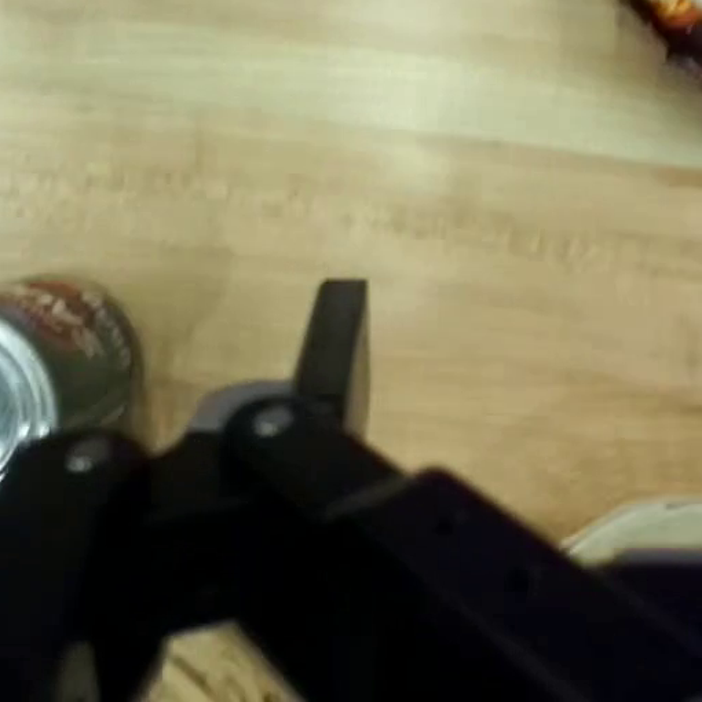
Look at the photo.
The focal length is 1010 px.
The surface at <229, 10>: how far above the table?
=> 0.0 inches
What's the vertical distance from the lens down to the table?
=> 14.2 inches
